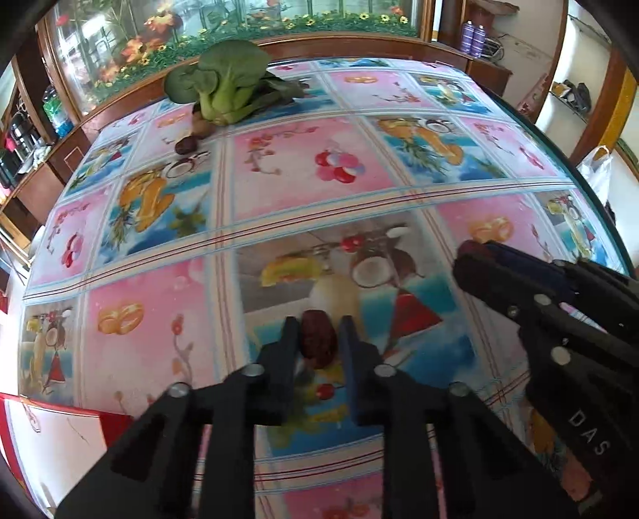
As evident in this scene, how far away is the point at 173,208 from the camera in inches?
6.59

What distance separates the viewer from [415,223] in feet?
0.491

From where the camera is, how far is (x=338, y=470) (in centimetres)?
8.4

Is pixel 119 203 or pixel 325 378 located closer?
pixel 325 378

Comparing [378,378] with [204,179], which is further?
[204,179]

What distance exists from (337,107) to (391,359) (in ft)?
0.834

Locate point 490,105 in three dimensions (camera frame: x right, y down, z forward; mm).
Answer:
(297, -270, 275)

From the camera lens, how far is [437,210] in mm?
155

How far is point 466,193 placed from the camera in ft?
0.539

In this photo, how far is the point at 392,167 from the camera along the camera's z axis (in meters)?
0.178

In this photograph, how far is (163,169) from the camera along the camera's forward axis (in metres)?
0.197

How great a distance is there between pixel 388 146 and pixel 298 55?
0.942 metres

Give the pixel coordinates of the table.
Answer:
[579,176]

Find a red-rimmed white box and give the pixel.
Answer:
(48,443)

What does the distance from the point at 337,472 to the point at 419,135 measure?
27.2 centimetres

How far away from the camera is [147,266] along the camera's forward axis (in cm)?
14.2

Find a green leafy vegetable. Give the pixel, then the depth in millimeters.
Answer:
(228,86), 189 millimeters

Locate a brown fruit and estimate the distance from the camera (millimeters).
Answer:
(202, 127), 209 millimeters

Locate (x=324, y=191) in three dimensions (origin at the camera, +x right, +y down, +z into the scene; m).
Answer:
(0.005, -0.050, 0.166)

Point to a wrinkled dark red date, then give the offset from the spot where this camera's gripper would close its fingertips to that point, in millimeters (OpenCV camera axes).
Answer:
(318,338), offset (1, -1, -25)

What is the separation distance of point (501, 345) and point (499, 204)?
0.119 metres

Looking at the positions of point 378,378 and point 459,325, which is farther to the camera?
point 459,325
